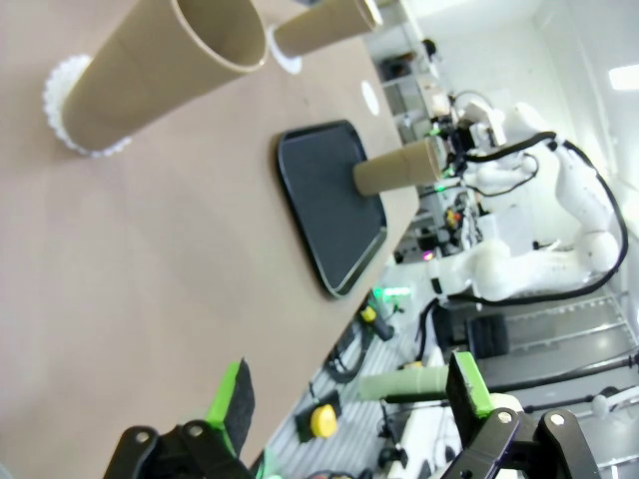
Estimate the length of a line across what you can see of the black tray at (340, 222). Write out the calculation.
Physical size ≈ 26.1 cm
Edge pixels: (309, 128), (360, 274)
Size in pixels = √((360 - 309)² + (274 - 128)²) = 155 px
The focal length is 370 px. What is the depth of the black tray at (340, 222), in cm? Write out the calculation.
Depth = focal length · physical size / size in pixels = 370 · 26.1 / 155 = 62.3 cm
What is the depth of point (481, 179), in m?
2.200
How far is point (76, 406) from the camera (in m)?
0.201
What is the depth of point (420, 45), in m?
2.915
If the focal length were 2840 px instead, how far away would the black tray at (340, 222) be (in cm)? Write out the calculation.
Depth = focal length · physical size / size in pixels = 2840 · 26.1 / 155 = 478.2 cm
